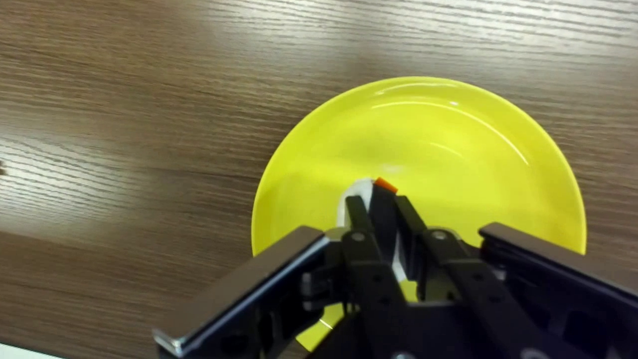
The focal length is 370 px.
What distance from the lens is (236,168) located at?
0.239 metres

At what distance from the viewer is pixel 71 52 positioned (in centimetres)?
24.1

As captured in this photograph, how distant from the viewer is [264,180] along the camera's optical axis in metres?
0.217

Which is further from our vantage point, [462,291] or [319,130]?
[319,130]

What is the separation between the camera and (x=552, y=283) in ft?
0.349

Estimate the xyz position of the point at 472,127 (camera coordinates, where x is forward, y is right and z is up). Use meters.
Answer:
(0.210, 0.088, 0.030)

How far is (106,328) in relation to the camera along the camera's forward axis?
27.3 cm

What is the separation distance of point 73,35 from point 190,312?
235 millimetres

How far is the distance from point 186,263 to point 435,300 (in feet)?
0.631

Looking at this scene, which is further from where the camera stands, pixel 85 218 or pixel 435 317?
pixel 85 218

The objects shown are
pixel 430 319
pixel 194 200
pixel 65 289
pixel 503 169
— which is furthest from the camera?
pixel 65 289

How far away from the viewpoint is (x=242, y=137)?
0.235 m

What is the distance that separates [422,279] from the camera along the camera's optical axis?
130mm

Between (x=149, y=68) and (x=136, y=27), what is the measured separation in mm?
26

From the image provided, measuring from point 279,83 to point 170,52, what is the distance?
73 millimetres

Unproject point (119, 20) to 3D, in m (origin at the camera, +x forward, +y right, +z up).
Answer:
(0.233, -0.127, 0.102)

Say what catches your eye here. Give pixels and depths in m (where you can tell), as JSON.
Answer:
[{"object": "wood-grain tabletop", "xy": [124, 165], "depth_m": 0.249}, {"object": "white sponge", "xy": [359, 189]}, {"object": "yellow plate", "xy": [463, 150], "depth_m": 0.215}]

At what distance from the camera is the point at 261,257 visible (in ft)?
0.377
